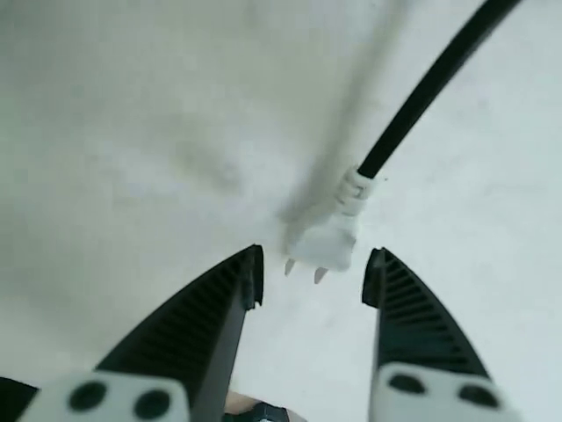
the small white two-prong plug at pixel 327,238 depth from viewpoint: 13.0 centimetres
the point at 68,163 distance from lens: 13.0 centimetres
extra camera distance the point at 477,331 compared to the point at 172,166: 3.7 centimetres
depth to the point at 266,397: 20.9 centimetres
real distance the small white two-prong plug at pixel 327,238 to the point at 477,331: 8.4 centimetres
